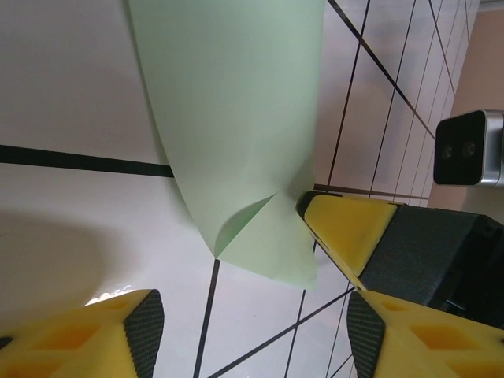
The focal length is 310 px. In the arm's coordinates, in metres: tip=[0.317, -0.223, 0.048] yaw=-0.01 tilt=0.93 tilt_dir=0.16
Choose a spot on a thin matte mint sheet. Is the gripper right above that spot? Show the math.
Thin matte mint sheet: pixel (237, 118)
Where the gripper would land: (171, 262)
Gap right in the image ≈ 0.037 m
Gap up in the image ≈ 0.050 m
Image right, in the arm's axes = (cos(yaw), sin(yaw)) = (cos(-0.01), sin(-0.01)) = (1.000, -0.010)
Image up, in the arm's axes = (-sin(yaw), cos(yaw)) = (0.010, 1.000)
Move = gap right · image right + gap up · image up = 0.037 · (1.000, -0.010) + 0.050 · (0.010, 1.000) = (0.037, 0.050) m
Goal = tip + move = (0.317, -0.223) + (0.037, 0.050) = (0.354, -0.173) m
Distance to move = √(0.037² + 0.050²) = 0.062 m
Lined up (within 0.02 m)? 0.062 ≥ 0.02, so no
